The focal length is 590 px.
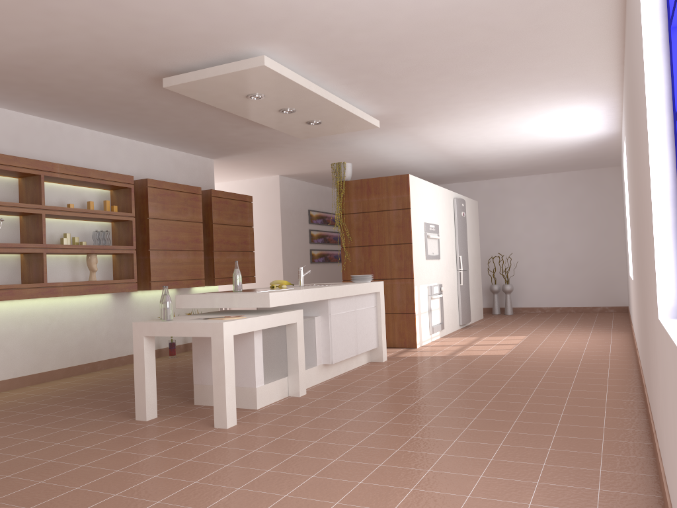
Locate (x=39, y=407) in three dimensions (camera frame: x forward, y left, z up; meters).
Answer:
(4.41, 2.25, -1.15)

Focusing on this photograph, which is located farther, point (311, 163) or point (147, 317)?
point (311, 163)

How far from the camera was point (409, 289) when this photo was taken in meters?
6.72

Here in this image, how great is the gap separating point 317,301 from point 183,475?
2.36m

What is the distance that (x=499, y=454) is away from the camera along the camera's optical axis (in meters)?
2.88

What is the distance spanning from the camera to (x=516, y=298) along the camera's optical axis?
10.8 meters

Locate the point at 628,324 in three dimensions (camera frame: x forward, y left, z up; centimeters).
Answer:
(817, -404, -98)

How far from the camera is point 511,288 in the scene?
10422 mm

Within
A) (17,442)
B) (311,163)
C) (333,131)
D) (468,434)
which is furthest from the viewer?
(311,163)

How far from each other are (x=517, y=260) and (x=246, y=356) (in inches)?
307

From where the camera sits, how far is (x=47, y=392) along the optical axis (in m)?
4.97

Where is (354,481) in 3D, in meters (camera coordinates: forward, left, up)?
(2.59, -0.07, -1.00)

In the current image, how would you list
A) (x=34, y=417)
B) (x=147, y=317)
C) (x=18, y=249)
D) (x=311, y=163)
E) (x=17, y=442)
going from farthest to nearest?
(x=311, y=163) → (x=147, y=317) → (x=18, y=249) → (x=34, y=417) → (x=17, y=442)

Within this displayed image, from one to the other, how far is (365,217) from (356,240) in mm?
288

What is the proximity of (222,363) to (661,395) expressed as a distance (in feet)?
7.75

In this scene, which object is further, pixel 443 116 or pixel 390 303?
pixel 390 303

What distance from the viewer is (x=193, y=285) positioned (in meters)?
6.88

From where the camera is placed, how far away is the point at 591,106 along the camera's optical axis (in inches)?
236

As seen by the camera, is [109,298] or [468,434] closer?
[468,434]

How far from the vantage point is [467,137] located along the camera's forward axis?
7.27 m

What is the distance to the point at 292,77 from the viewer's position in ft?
14.3

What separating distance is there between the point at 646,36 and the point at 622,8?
1.80 metres

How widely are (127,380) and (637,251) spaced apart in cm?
439
